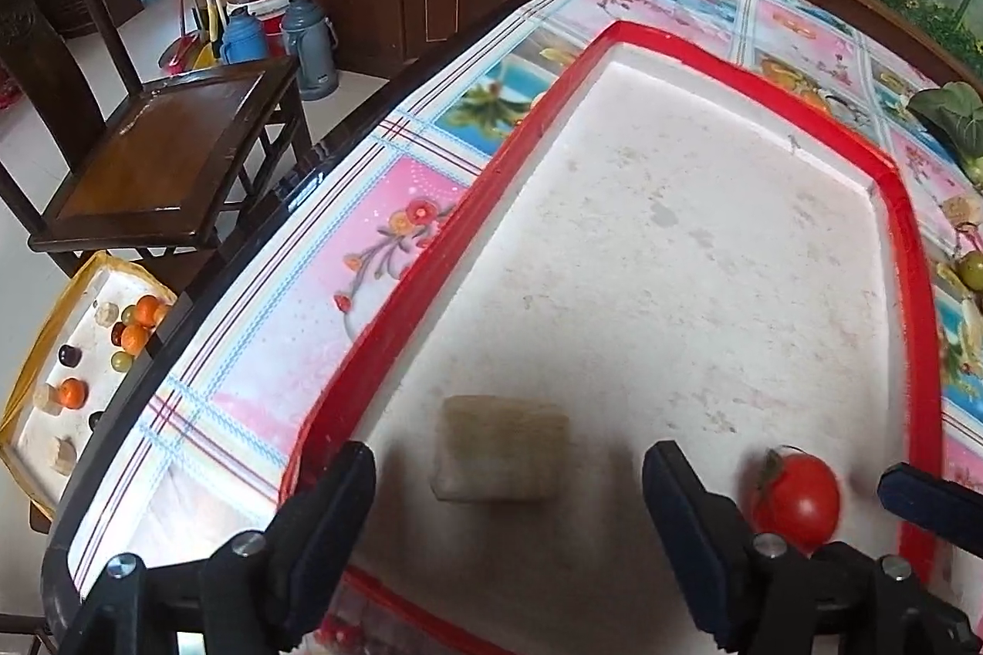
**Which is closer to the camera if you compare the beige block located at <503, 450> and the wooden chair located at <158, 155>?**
That's the beige block.

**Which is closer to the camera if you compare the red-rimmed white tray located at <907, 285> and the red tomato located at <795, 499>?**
That's the red tomato.

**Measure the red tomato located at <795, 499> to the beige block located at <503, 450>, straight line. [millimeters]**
Roughly 86 mm.

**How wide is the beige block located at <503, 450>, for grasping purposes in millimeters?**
34 mm wide.

